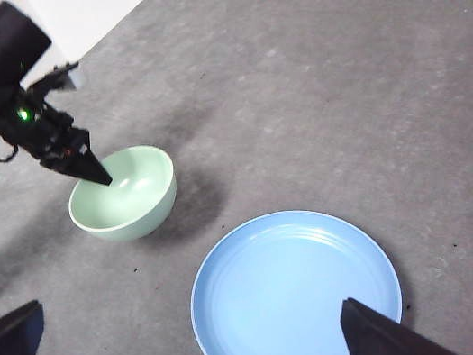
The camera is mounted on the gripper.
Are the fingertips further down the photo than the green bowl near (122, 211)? Yes.
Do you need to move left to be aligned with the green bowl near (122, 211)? Yes.
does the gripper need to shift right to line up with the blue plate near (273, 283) Yes.
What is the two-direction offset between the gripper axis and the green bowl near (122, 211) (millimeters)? The alignment correction needed for the green bowl near (122, 211) in the gripper's own frame is 93 mm left and 118 mm down.
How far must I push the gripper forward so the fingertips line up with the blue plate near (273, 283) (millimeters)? Roughly 269 mm.
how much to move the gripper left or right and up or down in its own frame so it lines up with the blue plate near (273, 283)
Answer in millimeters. The gripper should go 86 mm right and 150 mm down.
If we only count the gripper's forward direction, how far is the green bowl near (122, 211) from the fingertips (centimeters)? Around 39.9 cm forward.
